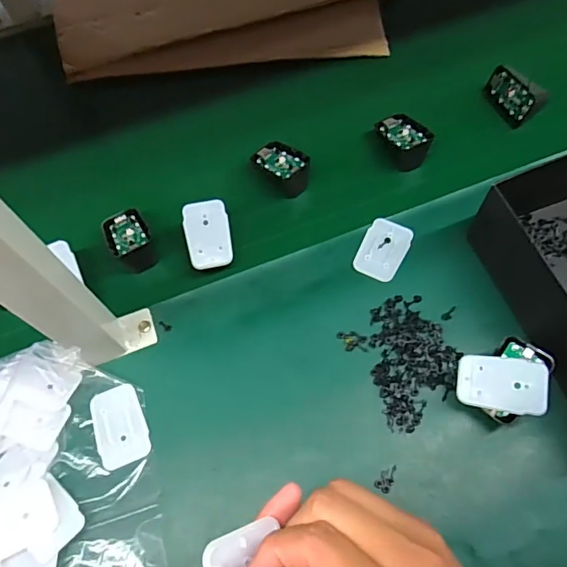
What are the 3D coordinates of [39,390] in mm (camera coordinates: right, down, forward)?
(-223, 98, 440)

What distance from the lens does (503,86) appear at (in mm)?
579

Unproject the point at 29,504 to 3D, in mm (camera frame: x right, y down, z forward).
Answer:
(-210, 182, 399)

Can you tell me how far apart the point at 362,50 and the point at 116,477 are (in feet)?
1.905

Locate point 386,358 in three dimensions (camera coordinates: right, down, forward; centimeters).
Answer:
(9.6, 7.0, 44.9)

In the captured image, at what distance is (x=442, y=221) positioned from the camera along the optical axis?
0.508m

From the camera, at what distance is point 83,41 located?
65.3cm

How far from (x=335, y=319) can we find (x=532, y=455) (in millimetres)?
206

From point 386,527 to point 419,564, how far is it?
0.063 feet

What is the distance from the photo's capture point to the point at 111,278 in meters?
0.517

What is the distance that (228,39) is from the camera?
65.4 centimetres

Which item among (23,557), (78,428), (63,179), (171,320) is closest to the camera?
(23,557)

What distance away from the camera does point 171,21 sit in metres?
0.662

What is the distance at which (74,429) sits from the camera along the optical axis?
1.425 feet

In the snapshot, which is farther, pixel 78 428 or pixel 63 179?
pixel 63 179

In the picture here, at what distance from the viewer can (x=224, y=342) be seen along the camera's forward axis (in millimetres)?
469

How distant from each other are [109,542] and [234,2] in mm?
671

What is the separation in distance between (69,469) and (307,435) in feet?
0.694

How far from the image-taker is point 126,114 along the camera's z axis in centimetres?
66.8

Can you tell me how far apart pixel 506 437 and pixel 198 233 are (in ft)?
1.126

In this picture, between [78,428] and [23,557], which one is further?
[78,428]

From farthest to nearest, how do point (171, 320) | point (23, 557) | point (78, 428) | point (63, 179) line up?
point (63, 179) > point (171, 320) > point (78, 428) > point (23, 557)

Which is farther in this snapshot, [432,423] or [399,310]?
[399,310]
